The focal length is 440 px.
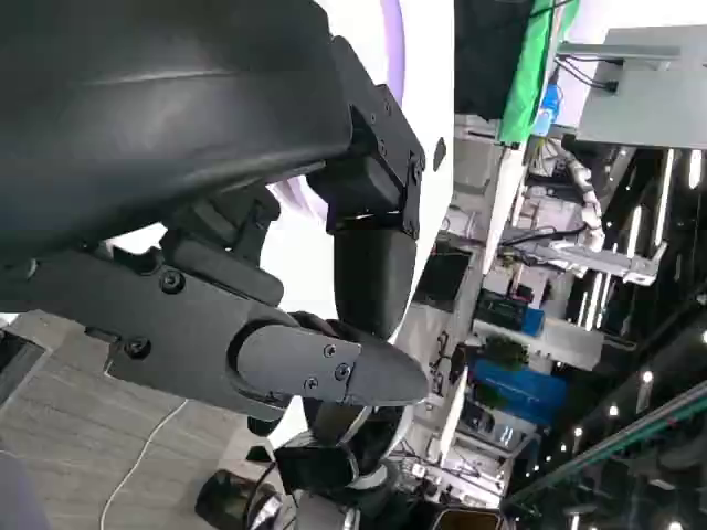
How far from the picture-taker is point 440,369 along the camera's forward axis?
4.487 metres

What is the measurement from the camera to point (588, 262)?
2.275 metres

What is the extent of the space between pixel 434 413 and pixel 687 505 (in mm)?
2035

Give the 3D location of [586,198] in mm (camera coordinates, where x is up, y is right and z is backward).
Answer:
(359, 1180, -2254)

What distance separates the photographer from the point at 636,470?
3731mm

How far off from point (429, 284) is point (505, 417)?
117.54 inches

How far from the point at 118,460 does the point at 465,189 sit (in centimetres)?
134.0

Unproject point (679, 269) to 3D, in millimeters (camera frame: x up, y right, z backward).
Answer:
(-32, 3102, -4165)

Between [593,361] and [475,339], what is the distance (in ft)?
4.114

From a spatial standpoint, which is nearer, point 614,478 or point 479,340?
point 614,478

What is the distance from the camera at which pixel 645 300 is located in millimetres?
4522

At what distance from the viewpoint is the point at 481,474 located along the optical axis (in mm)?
4889

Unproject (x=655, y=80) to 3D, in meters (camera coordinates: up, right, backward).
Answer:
(0.573, 0.904, -1.312)

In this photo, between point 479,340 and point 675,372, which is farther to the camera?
point 479,340

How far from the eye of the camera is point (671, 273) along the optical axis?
4334mm

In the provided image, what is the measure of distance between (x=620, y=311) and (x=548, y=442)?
1644 mm

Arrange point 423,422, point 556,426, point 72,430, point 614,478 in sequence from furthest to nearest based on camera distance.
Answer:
point 556,426
point 614,478
point 423,422
point 72,430

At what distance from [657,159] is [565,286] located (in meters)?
1.678

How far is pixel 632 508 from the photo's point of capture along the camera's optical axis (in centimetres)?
372.1

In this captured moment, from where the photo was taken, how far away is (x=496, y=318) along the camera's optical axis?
4.959m

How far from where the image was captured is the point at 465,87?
0.986 m

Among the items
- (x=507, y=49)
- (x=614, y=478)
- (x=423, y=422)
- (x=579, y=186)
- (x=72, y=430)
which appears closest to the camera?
(x=507, y=49)

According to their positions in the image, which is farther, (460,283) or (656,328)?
(656,328)
